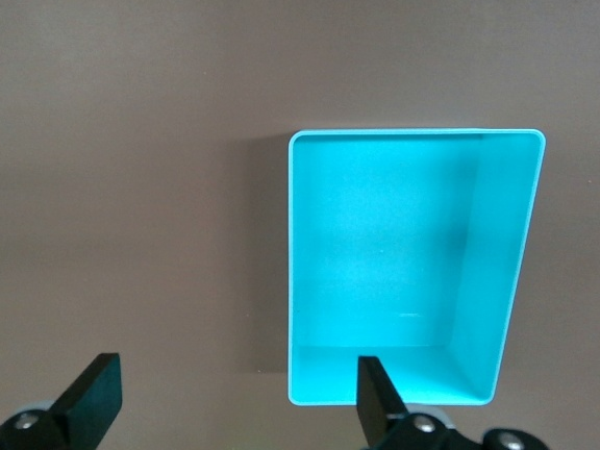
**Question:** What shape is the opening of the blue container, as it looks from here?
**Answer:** Four-sided with rounded corners

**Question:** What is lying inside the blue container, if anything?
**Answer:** Nothing, it's empty

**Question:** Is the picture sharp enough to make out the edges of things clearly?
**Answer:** Yes, the image is fairly sharp and the edges are easy to see.

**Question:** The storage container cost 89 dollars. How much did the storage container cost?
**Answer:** The storage container cost 89 dollars.

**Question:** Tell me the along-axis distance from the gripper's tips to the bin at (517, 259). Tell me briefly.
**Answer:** Around 250 millimeters forward.

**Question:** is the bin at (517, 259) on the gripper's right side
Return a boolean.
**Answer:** true

